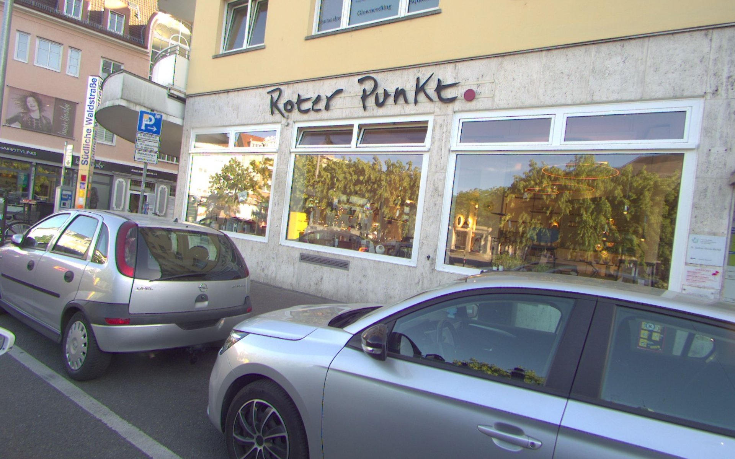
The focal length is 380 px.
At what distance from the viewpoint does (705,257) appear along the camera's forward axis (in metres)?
4.66

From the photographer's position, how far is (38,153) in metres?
21.5

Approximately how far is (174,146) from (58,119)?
1437 cm

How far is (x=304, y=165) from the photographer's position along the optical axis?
8.61m

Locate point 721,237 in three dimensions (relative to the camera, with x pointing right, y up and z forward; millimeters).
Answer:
(4271, 30, 4579)

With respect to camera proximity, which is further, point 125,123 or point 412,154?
point 125,123

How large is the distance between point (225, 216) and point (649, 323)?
31.0 feet

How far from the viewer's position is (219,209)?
1009 cm

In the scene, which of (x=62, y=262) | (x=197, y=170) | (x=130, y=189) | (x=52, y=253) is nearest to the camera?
(x=62, y=262)

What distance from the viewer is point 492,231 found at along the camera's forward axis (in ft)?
36.9

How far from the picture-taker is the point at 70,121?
22302mm

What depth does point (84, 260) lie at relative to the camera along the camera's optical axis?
3331mm

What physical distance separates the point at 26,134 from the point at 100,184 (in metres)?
4.12

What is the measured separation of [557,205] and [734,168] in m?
10.9

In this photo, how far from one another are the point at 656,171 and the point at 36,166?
94.8 feet

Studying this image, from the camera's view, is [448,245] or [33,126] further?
[33,126]

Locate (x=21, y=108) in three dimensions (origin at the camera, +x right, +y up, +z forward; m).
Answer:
(-19.30, 7.02, 20.98)

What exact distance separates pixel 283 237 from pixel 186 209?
3.56 metres

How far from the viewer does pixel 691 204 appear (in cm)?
479

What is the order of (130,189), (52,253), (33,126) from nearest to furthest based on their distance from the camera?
(52,253) → (33,126) → (130,189)

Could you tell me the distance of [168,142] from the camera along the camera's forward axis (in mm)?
12893

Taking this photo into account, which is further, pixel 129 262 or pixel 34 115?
pixel 34 115

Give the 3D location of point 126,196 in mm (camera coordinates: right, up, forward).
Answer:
(-15665, 2660, 24349)
